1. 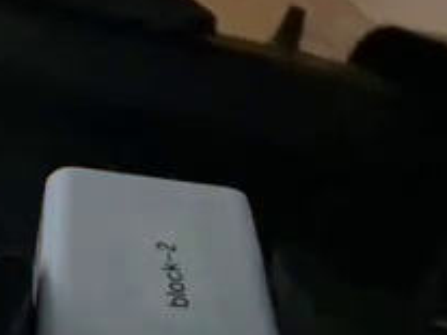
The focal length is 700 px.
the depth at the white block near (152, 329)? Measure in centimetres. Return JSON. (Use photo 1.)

{"answer_cm": 9.0}

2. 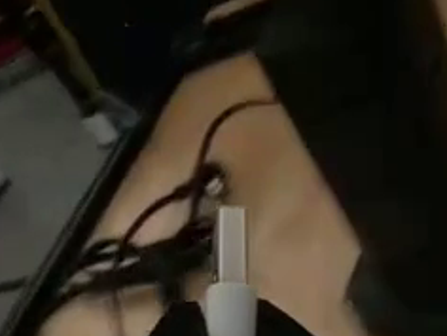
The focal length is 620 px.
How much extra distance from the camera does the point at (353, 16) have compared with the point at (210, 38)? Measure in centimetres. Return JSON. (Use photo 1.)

{"answer_cm": 20.6}

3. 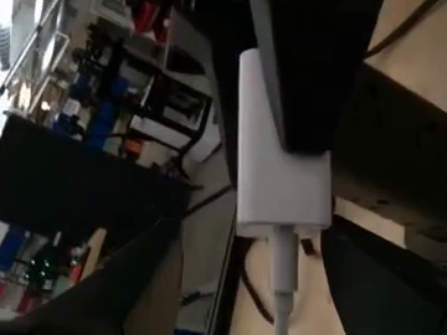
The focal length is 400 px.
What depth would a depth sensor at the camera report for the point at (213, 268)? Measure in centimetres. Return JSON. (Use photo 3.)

{"answer_cm": 258.2}

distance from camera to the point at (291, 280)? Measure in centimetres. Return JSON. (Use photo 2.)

{"answer_cm": 35.1}

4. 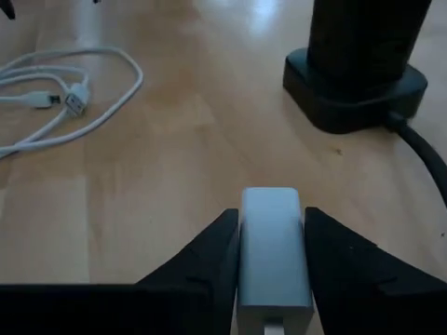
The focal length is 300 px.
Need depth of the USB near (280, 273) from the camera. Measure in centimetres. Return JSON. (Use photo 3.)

{"answer_cm": 9.7}

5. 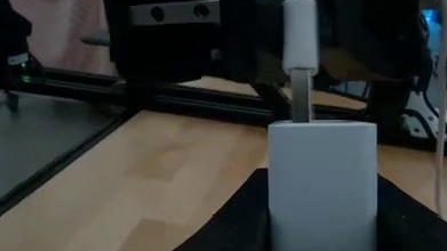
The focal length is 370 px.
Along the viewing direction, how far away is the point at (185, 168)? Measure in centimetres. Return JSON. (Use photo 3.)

{"answer_cm": 389.1}

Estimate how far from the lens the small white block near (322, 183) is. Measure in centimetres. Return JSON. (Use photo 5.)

{"answer_cm": 7.7}

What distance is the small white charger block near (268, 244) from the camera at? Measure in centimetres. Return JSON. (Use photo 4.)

{"answer_cm": 9.1}

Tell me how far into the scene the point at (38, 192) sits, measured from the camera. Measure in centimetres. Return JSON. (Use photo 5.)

{"answer_cm": 39.6}

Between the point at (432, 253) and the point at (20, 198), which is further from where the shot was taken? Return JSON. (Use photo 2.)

{"answer": "point at (20, 198)"}

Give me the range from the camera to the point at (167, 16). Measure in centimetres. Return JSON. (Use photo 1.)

{"answer_cm": 15.3}

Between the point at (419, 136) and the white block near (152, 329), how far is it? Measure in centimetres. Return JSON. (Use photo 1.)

{"answer_cm": 9.4}

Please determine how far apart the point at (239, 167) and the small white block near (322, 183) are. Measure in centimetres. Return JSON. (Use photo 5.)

{"answer_cm": 36.9}

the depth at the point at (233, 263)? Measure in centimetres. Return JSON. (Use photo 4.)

{"answer_cm": 8.0}

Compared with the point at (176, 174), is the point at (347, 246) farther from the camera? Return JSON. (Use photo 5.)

{"answer": false}

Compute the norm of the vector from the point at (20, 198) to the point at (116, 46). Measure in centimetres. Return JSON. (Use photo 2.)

{"answer_cm": 200.6}

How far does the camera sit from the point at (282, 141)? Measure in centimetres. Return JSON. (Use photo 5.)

{"answer_cm": 8.0}

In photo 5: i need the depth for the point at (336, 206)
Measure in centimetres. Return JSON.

{"answer_cm": 7.6}

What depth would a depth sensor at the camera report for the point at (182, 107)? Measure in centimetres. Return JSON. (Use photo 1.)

{"answer_cm": 14.9}

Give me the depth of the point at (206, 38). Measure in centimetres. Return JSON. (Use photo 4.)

{"answer_cm": 30.2}

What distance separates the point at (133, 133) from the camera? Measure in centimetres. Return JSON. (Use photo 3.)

{"answer_cm": 348.5}

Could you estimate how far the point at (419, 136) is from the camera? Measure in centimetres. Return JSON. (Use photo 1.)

{"answer_cm": 16.4}

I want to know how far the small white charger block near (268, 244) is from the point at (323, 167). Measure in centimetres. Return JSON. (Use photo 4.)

{"answer_cm": 9.1}

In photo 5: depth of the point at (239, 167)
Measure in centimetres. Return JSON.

{"answer_cm": 44.4}

